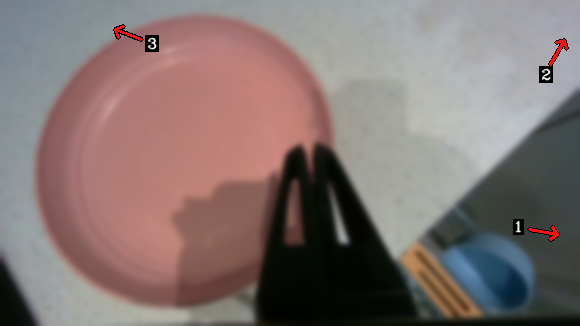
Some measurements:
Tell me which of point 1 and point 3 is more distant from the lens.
Point 1
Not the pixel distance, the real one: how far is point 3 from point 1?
Approx. 0.635 metres
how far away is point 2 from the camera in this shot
Approx. 0.224 metres
